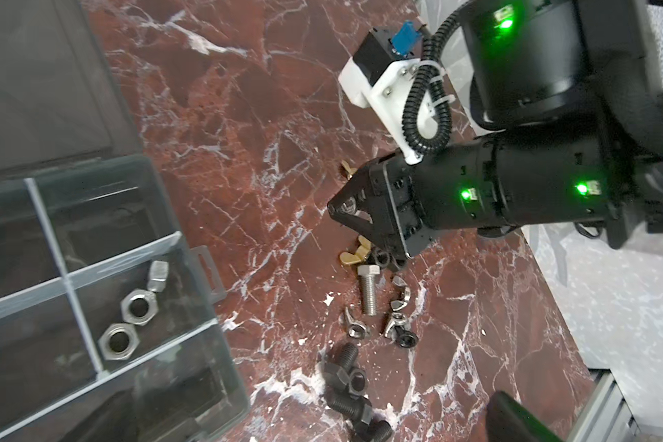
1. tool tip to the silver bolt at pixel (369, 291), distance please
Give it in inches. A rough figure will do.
11in
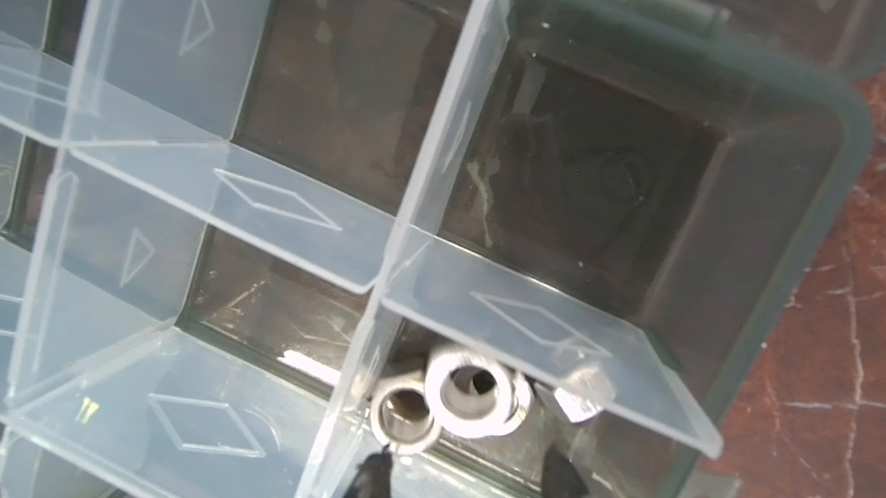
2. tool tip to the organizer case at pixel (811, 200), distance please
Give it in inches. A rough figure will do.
3in
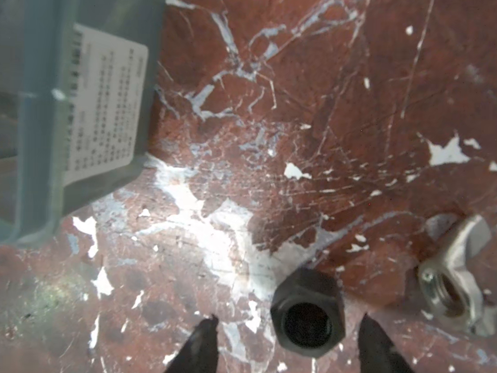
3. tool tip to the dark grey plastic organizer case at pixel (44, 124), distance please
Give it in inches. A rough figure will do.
3in
